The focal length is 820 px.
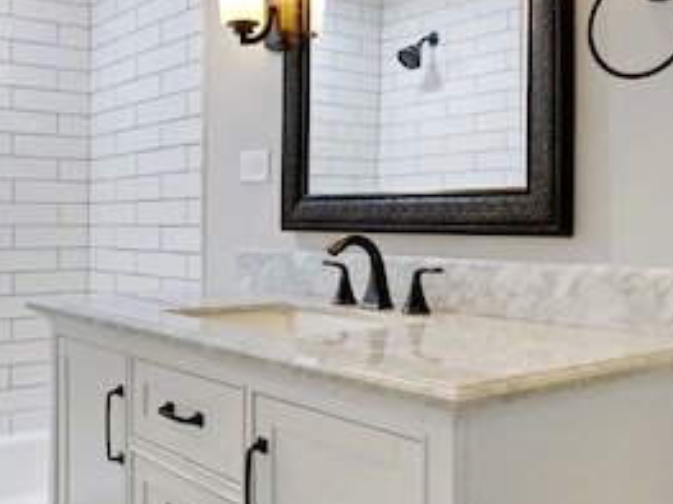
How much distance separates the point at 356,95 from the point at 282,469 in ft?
3.51

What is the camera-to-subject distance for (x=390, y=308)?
183 cm

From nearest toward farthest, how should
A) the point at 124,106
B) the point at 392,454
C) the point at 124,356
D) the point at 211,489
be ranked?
the point at 392,454 → the point at 211,489 → the point at 124,356 → the point at 124,106

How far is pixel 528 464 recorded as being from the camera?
1068mm

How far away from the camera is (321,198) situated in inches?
82.7

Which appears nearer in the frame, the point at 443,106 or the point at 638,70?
the point at 638,70

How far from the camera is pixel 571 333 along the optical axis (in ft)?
4.75

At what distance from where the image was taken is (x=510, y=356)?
1.20m

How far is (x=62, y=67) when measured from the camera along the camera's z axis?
10.1ft

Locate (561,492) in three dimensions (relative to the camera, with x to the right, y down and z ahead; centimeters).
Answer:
(30, 32, 111)

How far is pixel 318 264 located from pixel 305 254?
0.06 m

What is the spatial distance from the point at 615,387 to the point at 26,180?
2442mm

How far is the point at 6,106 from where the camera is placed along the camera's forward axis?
2.97m

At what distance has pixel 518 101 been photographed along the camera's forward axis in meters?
1.62

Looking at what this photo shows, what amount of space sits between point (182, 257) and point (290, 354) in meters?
1.53

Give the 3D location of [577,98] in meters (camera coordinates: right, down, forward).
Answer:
(0.45, -0.29, 1.55)

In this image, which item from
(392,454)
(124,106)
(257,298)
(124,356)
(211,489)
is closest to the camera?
(392,454)

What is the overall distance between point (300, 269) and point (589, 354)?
1050 millimetres

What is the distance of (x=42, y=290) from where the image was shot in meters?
3.06

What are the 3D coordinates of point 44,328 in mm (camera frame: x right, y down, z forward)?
(-1113, 291, 3075)

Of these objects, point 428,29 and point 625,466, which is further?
point 428,29

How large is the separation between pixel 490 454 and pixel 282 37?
4.74 ft
